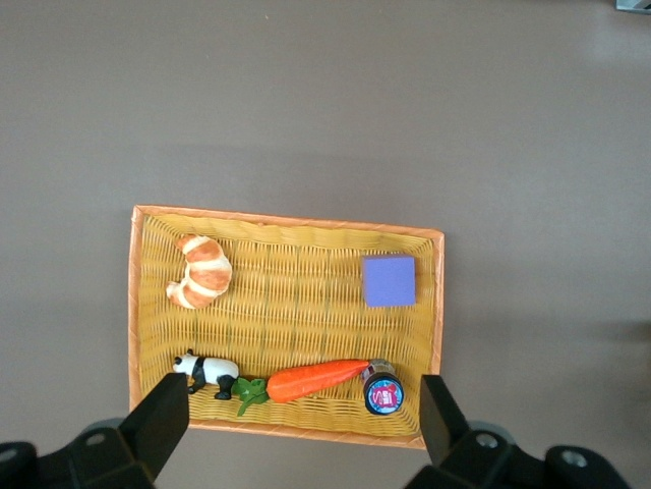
the tray located at x=295, y=295 horizontal side vs hand ... Left
end effector to the tray located at x=295, y=295 axial ... 390 mm
